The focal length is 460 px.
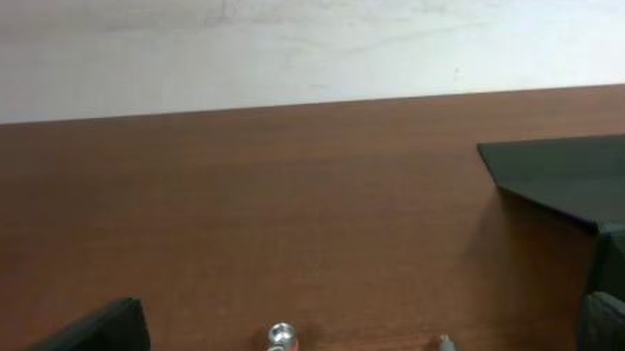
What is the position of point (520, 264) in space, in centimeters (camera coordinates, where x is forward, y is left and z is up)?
(33.2, -15.7, -6.8)

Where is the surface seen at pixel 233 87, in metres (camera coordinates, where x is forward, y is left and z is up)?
(0.629, 0.104, 0.119)

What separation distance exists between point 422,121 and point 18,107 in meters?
0.544

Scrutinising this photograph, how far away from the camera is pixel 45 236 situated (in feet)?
1.426

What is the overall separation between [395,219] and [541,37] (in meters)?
0.359

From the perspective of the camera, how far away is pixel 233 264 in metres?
0.372

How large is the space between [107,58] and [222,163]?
9.50 inches

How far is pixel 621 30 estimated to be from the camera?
1.801 ft

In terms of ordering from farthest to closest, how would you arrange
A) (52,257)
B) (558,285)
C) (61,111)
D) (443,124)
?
(61,111)
(443,124)
(52,257)
(558,285)

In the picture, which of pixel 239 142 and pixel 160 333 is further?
pixel 239 142

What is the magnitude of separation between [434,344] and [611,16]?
0.510 meters

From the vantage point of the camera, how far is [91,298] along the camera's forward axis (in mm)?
361

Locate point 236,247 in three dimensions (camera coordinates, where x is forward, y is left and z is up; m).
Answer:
(0.390, 0.061, -0.060)

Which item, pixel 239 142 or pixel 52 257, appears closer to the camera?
pixel 52 257

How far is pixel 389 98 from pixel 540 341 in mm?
405

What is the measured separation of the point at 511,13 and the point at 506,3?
0.015m

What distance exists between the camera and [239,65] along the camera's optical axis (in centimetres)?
61.1

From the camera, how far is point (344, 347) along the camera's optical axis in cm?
29.3

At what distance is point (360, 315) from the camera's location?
1.026ft

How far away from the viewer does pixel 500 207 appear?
39.3 cm

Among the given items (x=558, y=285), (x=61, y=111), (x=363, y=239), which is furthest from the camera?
(x=61, y=111)

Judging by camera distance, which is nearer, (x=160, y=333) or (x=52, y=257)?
(x=160, y=333)

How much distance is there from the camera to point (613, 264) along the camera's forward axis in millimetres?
233
